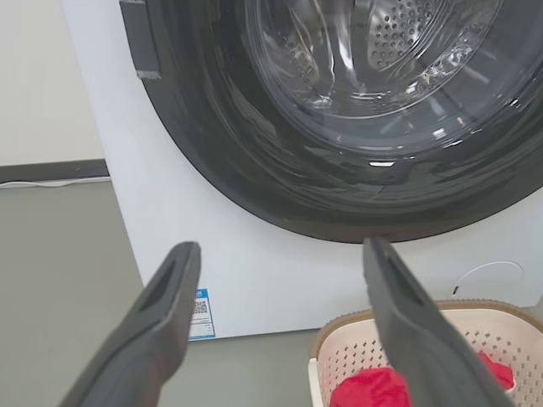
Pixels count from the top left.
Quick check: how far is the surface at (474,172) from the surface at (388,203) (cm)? Approximately 11.5 centimeters.
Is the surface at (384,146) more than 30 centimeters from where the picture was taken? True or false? True.
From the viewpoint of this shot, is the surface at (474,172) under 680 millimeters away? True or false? True.
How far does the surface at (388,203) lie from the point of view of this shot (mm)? Approximately 531 millimeters.
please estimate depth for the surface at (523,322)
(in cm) Approximately 55.6 centimeters.
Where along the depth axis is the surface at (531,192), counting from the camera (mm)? Approximately 504 millimeters.
